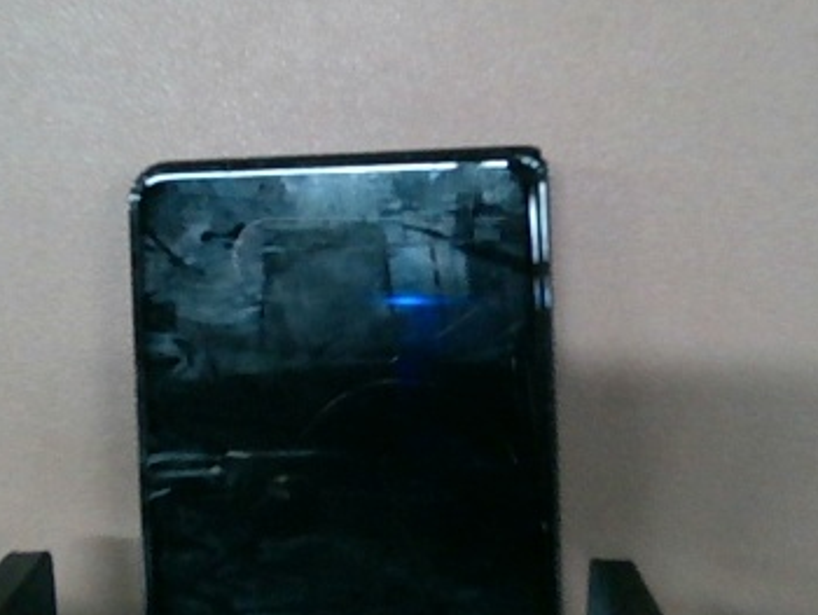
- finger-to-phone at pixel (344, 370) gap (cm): 5
